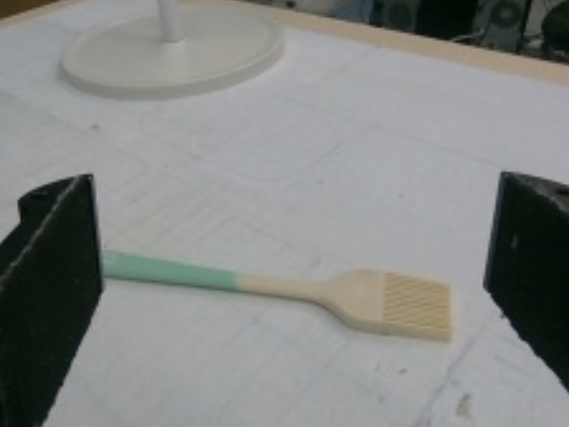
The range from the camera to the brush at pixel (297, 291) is 10 in.
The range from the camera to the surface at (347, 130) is 15 in.
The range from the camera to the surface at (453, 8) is 68 in.
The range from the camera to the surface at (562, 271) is 3 in.
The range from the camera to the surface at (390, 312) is 10 in.
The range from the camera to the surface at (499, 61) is 19 in.
